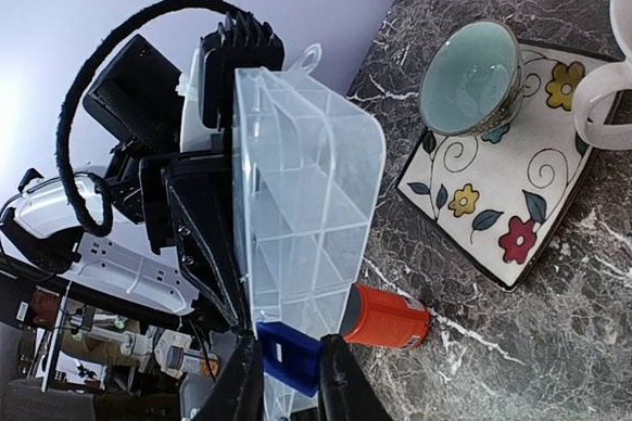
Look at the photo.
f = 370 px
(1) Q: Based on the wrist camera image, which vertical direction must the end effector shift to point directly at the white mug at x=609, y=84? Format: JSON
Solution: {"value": "up"}
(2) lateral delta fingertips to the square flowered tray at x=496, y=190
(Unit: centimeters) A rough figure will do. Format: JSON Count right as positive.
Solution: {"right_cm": 19}
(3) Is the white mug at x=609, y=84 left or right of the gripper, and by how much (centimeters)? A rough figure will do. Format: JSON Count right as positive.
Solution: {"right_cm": 15}
